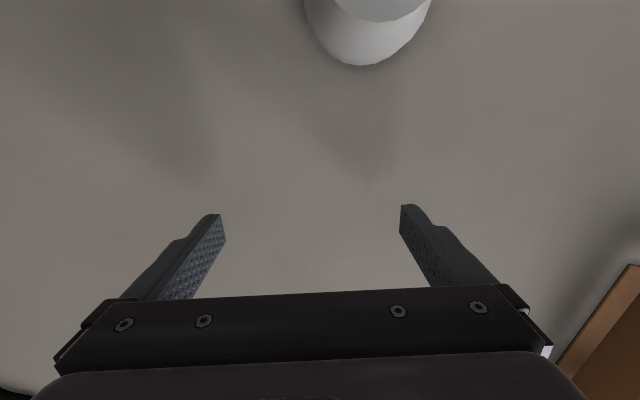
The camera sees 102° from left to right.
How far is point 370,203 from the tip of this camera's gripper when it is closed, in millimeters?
51

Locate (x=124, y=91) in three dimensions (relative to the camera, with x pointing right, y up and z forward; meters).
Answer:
(-0.126, 0.070, 0.167)

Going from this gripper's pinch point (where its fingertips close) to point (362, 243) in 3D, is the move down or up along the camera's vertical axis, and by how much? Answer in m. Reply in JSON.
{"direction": "down", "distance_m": 0.019}

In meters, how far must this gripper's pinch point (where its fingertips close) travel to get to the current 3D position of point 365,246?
0.060

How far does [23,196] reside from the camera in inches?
7.60

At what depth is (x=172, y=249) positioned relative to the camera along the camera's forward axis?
12.3 centimetres

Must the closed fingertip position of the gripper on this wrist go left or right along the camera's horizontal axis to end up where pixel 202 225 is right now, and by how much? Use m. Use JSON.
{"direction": "left", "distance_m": 0.060}

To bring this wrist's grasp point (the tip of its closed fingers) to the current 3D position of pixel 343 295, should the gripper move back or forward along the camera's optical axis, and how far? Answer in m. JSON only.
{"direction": "back", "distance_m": 0.090}

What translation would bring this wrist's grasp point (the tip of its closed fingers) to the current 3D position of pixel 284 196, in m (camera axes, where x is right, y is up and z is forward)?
(-0.021, 0.017, 0.026)

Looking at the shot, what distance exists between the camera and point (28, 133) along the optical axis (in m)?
0.177

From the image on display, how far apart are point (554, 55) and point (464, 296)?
17.5 centimetres

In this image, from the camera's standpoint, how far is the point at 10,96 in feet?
0.556

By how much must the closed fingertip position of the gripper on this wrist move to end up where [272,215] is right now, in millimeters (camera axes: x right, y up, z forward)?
(-30, 3, 31)

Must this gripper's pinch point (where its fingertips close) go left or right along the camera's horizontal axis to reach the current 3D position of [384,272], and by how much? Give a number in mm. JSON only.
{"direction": "right", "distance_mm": 57}

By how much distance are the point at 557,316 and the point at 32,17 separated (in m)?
0.433

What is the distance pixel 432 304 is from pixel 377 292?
14mm

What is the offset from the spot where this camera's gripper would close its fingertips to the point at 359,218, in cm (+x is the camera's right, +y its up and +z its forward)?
(3.5, 0.1, 3.1)

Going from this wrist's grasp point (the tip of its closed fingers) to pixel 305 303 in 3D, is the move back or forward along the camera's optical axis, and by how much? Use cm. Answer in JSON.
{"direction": "back", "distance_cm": 9.2}

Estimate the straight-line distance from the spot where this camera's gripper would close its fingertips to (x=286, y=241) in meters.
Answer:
0.047

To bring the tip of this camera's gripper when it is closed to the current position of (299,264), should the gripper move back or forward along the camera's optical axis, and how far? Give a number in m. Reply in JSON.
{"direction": "forward", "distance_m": 0.045}
